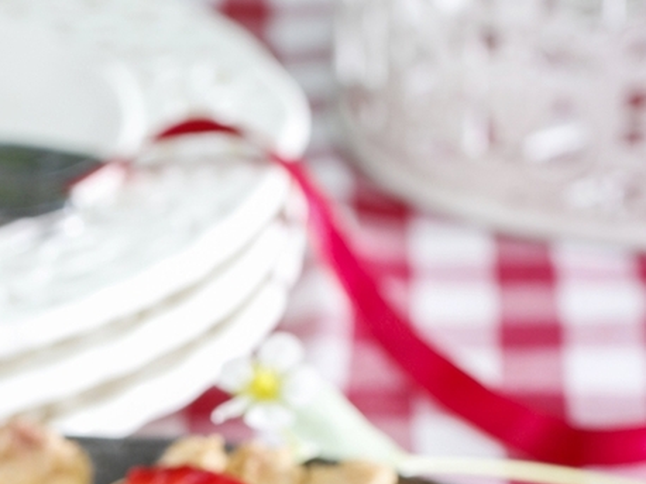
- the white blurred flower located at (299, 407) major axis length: 3.7cm.
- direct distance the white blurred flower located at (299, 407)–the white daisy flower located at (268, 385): 0.9cm.
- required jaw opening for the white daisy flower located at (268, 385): 2.0cm.
